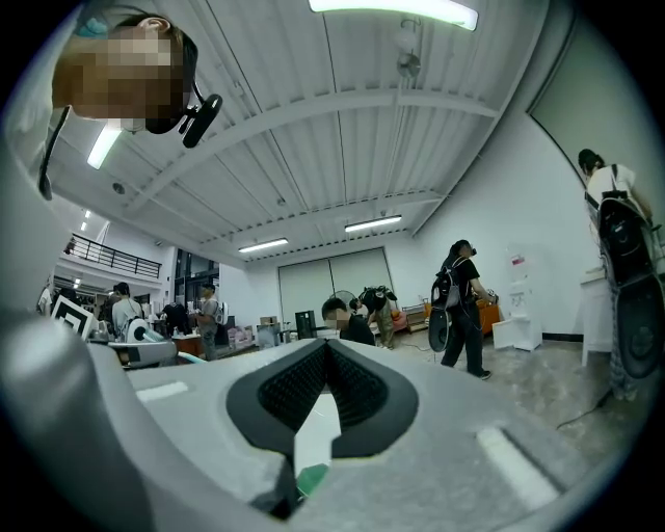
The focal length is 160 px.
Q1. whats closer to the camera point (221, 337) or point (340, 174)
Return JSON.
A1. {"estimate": "point (340, 174)"}

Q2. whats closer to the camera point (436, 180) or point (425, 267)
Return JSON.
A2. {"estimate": "point (436, 180)"}

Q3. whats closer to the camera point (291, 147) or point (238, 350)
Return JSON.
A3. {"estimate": "point (291, 147)"}

